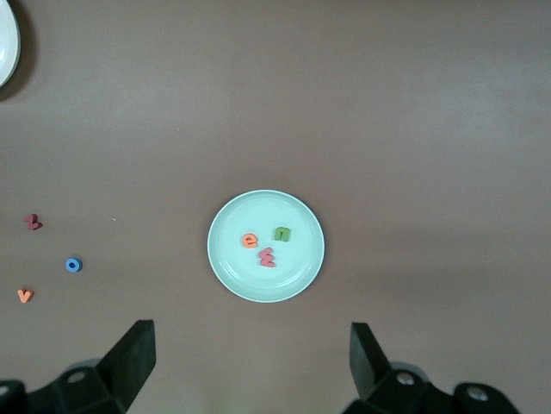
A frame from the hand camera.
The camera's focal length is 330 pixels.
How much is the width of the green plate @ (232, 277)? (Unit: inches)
7.9 in
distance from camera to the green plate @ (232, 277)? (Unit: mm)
589 mm
